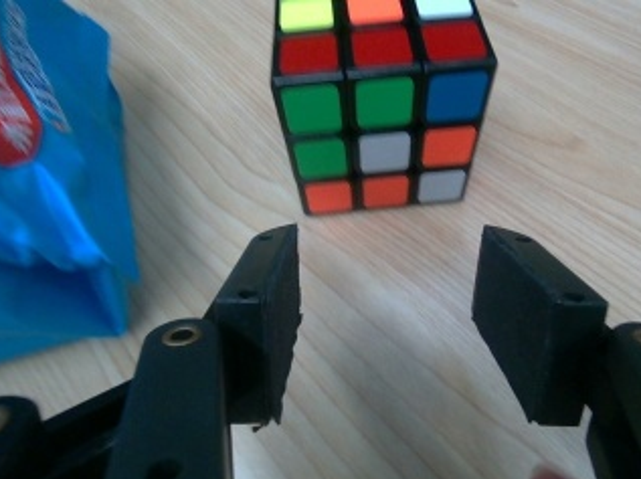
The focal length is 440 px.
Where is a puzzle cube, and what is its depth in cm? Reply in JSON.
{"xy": [377, 100], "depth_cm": 11.2}
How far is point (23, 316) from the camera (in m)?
0.10
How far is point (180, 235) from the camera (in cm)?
15.2
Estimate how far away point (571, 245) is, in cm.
14.0
